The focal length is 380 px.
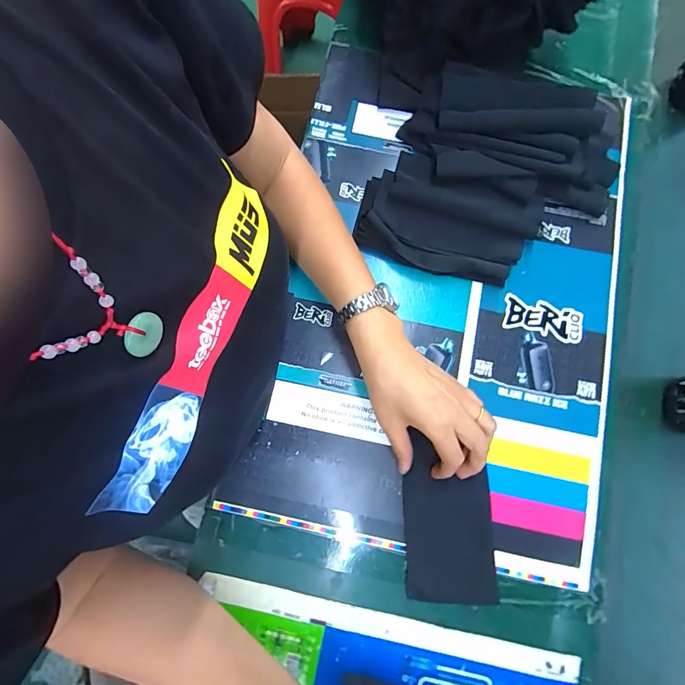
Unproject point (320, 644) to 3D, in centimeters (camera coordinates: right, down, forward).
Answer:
(-2.1, 28.5, 35.7)

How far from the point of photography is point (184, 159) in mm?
196

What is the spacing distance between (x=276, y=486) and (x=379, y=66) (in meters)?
0.495

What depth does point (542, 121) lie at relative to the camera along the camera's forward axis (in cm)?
40.2

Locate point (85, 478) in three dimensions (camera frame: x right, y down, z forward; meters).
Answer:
(-0.120, 0.064, 0.177)

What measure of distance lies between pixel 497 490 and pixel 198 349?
321mm

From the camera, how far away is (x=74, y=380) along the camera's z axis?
158 millimetres

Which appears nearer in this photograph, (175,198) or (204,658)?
(175,198)

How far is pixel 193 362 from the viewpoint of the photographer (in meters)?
0.215

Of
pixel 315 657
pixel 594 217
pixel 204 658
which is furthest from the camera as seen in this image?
pixel 594 217

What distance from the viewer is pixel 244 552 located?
0.369m

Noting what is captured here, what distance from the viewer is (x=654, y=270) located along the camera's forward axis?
43.5 cm

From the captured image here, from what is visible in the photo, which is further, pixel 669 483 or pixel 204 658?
pixel 669 483

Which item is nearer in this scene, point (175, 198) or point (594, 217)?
point (175, 198)

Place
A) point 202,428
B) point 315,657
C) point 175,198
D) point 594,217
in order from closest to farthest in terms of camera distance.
point 175,198 → point 202,428 → point 315,657 → point 594,217

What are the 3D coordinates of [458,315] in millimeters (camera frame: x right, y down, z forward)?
(127, -29, 414)

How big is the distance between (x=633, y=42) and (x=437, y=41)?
0.263 m

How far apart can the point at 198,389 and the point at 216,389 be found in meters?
0.016

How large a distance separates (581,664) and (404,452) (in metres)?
0.255

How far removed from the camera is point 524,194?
1.352ft

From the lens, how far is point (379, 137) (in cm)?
45.2

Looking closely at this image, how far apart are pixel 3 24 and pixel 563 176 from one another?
0.452m

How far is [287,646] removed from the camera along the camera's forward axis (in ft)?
1.164
